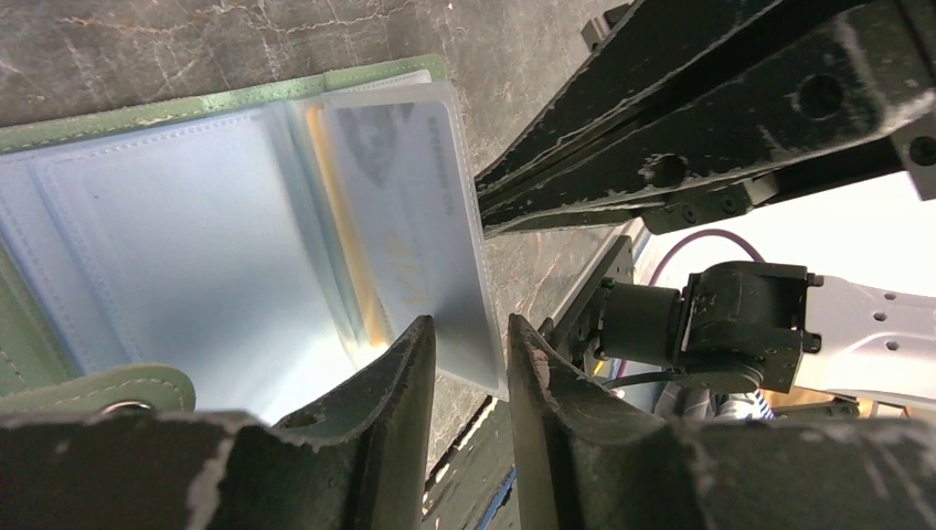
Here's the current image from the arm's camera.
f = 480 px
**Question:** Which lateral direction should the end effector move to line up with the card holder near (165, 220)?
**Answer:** Left

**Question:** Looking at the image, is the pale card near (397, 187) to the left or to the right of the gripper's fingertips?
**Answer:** Left

